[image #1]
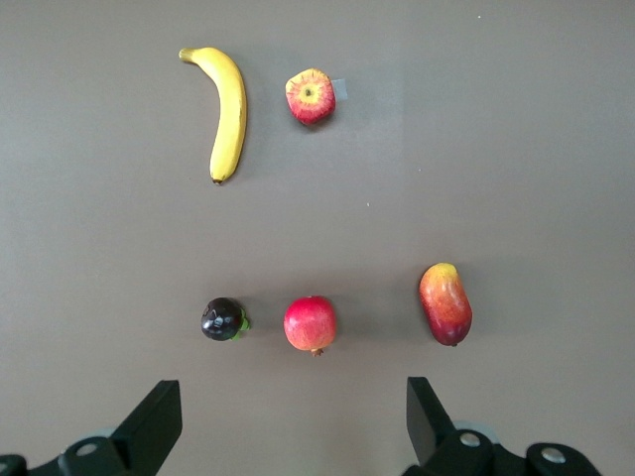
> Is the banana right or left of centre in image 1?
left
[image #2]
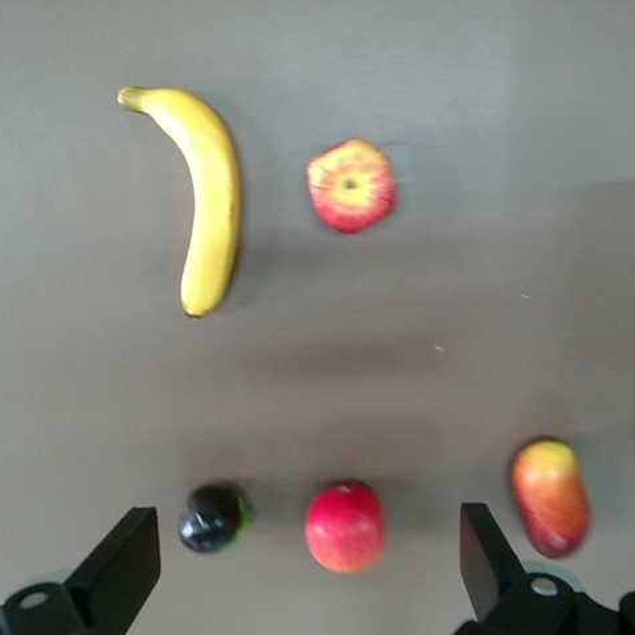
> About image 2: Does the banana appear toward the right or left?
left
